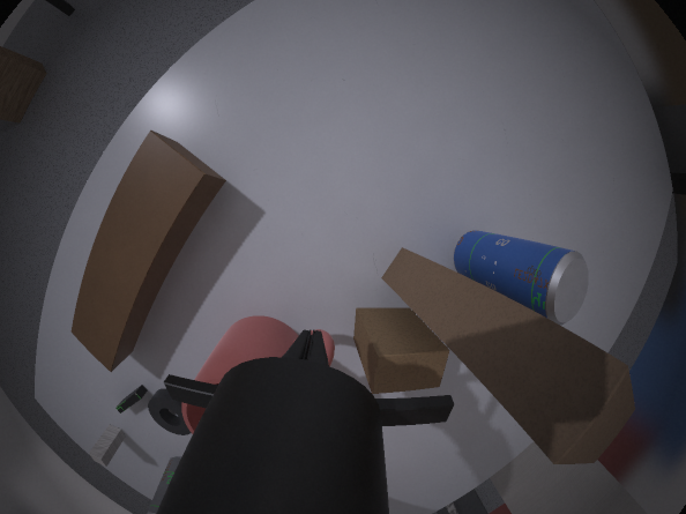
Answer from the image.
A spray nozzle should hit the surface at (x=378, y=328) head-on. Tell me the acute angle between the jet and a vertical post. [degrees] 90
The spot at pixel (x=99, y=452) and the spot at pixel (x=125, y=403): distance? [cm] 12.8
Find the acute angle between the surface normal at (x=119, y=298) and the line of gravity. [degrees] 0
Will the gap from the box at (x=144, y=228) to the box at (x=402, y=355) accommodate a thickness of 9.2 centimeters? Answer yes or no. yes
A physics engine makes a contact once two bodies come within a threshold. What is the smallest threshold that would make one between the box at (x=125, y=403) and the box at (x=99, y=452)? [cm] 8.0
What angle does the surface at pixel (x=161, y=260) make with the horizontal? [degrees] 89
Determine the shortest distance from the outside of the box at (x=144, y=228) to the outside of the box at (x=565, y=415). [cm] 17.2
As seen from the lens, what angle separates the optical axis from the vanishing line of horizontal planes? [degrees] 78
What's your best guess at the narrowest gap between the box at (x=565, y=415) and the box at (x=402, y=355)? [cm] 0.9
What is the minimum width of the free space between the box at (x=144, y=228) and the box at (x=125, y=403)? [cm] 5.1
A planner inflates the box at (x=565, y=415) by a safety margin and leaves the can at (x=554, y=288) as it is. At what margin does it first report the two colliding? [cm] 1.3
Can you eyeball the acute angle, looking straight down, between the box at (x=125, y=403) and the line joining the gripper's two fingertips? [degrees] 35
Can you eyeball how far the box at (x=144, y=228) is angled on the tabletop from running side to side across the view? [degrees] 50
